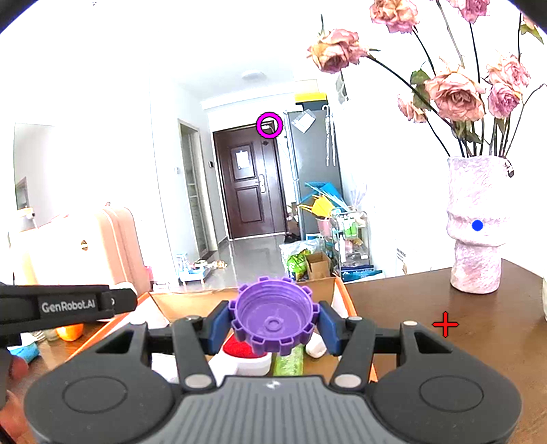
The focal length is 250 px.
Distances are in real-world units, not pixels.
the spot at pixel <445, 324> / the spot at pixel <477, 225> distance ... 0.17 meters
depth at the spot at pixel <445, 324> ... 0.30 meters
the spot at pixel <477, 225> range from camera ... 0.32 meters
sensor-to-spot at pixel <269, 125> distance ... 4.28 meters
